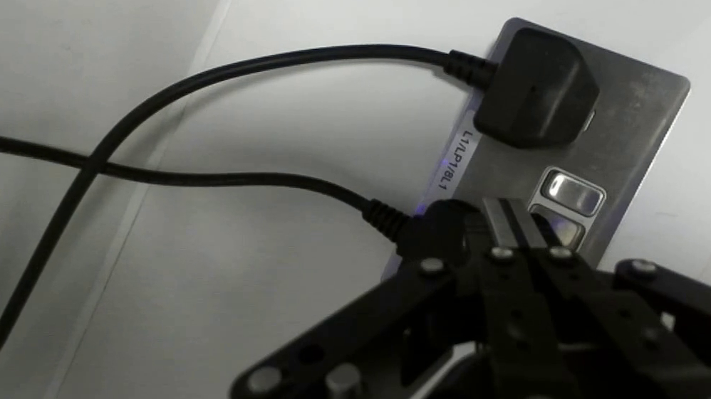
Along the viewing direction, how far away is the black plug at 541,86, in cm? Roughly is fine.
20

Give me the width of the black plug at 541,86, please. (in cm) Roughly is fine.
4

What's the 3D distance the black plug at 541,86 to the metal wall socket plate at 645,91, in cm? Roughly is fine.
5

